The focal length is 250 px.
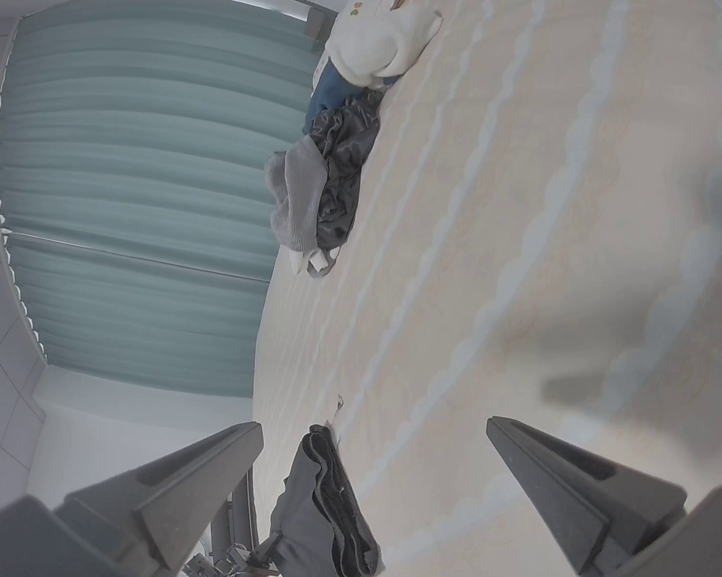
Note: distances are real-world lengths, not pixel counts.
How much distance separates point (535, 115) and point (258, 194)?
1.651 metres

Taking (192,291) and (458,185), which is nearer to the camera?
(458,185)

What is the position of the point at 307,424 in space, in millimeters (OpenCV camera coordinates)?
(-94, 235, 396)

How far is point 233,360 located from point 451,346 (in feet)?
8.371

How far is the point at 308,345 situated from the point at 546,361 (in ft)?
1.370

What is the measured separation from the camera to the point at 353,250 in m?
0.344

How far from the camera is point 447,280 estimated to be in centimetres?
17.5

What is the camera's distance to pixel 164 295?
1673 mm

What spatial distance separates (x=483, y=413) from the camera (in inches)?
4.87

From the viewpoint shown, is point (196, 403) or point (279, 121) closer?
point (279, 121)

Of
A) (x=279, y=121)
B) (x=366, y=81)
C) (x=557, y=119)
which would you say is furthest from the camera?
(x=279, y=121)

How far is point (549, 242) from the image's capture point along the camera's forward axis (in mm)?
109

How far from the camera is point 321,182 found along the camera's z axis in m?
0.361

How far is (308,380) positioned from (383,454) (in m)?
0.261

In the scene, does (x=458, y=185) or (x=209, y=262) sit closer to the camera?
(x=458, y=185)

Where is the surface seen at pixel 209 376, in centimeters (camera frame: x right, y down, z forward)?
(-157.3, 89.3, 227.3)

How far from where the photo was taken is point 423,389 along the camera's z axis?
17.3 centimetres

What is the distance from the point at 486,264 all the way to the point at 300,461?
331mm

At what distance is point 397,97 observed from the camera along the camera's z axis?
1.032 feet

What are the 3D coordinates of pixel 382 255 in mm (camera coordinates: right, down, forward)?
(24, -36, 268)

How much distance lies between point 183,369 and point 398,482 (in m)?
2.741

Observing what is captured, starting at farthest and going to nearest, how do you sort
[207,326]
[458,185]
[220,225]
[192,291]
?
[207,326] → [192,291] → [220,225] → [458,185]

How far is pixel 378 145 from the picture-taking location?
0.342 meters
